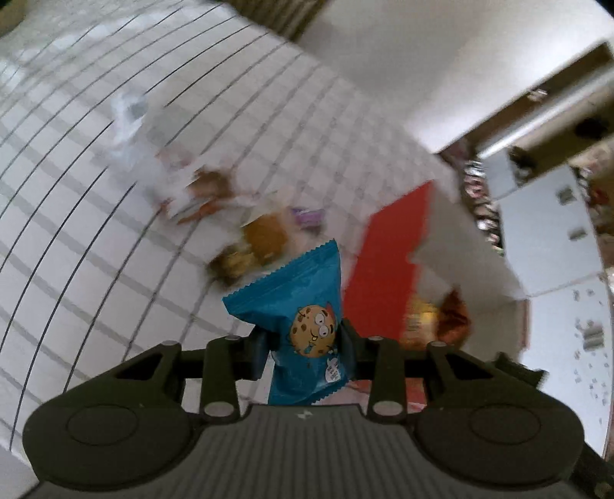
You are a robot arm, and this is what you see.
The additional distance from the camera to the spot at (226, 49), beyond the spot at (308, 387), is 213 mm.
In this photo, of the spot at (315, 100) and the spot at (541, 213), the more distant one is the spot at (541, 213).
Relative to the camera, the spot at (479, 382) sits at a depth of 62 mm.
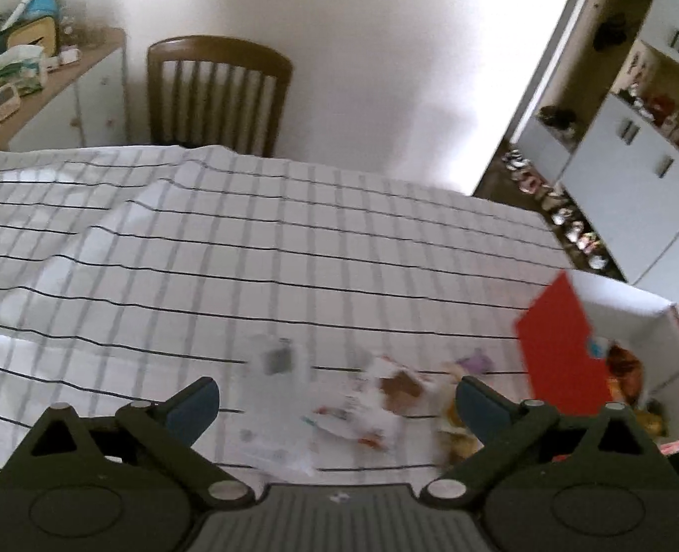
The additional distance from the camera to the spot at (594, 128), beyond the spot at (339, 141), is 673 mm.
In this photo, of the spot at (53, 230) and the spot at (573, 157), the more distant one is the spot at (573, 157).
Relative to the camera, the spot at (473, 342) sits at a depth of 392 mm.
